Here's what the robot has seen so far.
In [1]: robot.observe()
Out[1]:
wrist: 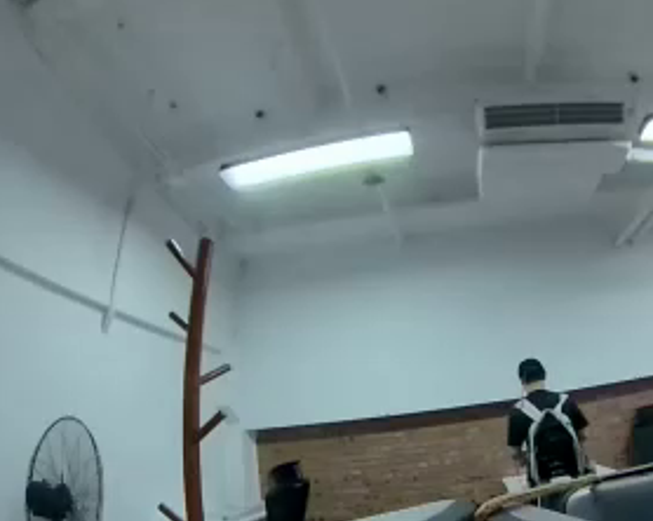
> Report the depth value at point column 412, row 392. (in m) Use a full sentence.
The depth at point column 412, row 392 is 2.80 m.
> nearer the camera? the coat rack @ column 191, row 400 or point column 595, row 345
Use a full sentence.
Comparing the coat rack @ column 191, row 400 and point column 595, row 345, the smaller distance from the camera belongs to the coat rack @ column 191, row 400.
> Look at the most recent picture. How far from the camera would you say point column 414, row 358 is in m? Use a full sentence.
From where the picture was taken, point column 414, row 358 is about 2.91 m away.
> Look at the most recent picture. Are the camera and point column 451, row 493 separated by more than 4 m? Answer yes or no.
no
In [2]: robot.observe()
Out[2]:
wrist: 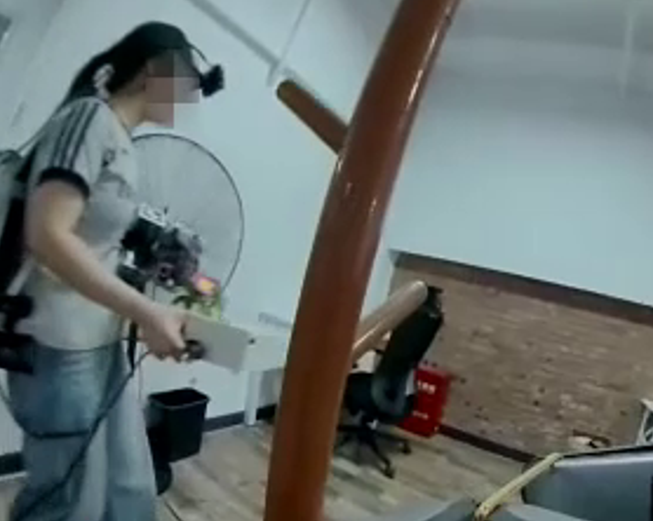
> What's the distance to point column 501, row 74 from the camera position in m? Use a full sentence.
The distance between the lens and point column 501, row 74 is 2.66 m.
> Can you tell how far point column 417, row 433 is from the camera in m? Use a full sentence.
In this image, the depth of point column 417, row 433 is roughly 2.46 m.
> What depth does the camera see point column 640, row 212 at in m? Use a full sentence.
Along the camera's viewing axis, point column 640, row 212 is 1.82 m out.
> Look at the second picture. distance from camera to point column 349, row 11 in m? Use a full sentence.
Measured from the camera, point column 349, row 11 is 2.25 m away.
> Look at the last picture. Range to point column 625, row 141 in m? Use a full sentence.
The camera is separated from point column 625, row 141 by 1.94 m.
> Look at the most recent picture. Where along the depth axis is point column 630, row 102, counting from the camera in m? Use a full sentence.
The depth at point column 630, row 102 is 1.95 m.
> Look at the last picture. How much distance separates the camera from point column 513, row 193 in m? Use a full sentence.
Looking through the camera, point column 513, row 193 is about 2.43 m away.
